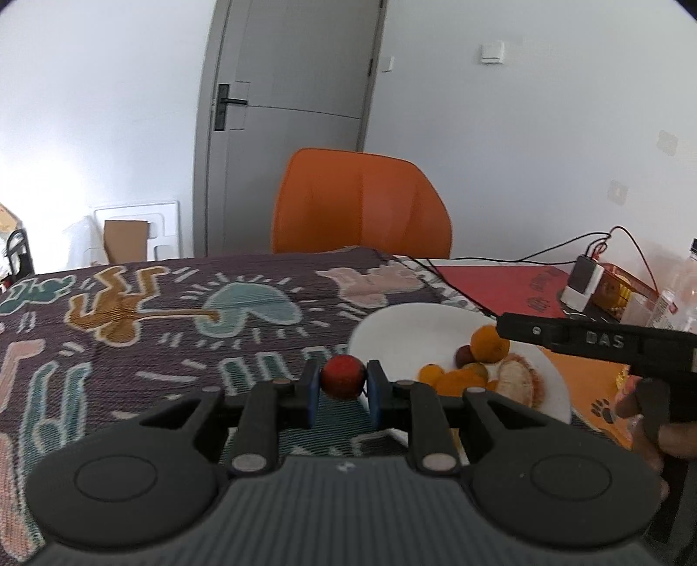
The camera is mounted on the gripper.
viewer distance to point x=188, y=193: 139.1cm
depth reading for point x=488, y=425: 7.3cm
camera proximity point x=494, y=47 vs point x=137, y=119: point x=494, y=47
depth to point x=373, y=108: 150.4cm
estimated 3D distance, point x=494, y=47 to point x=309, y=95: 93.6cm
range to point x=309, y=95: 139.6cm
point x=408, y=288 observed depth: 43.0cm
